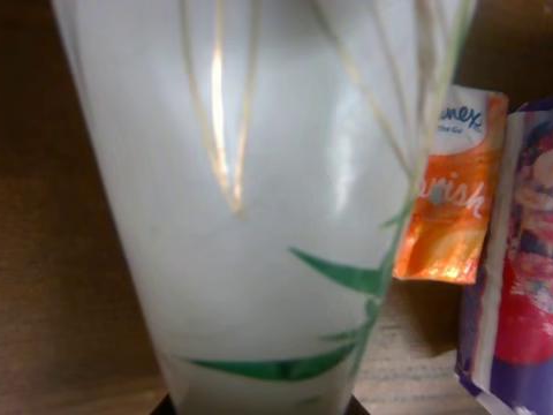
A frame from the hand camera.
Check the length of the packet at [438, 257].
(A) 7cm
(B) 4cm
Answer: (A)
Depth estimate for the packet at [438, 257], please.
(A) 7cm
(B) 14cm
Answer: (B)
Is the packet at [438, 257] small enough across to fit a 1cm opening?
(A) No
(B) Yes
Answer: (A)
